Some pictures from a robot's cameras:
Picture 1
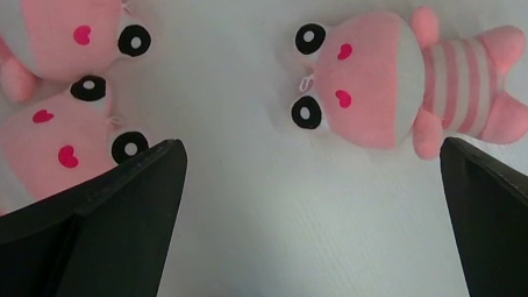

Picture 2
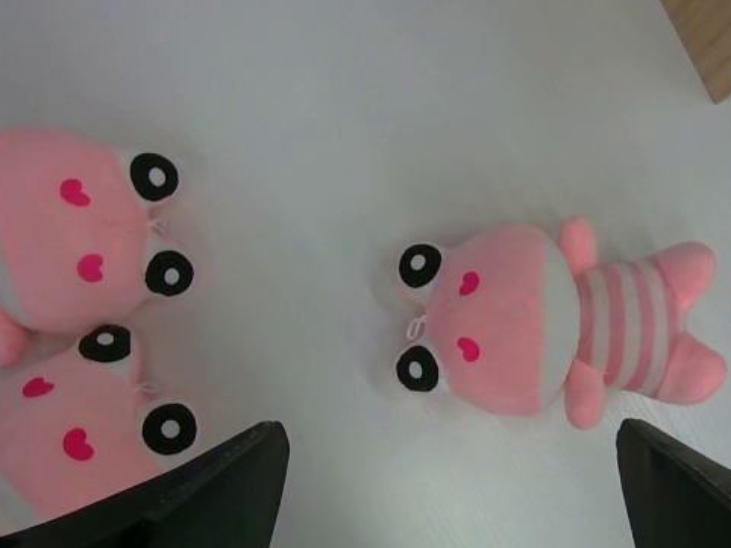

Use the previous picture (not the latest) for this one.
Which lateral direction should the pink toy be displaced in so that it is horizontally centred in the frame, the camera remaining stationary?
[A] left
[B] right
A
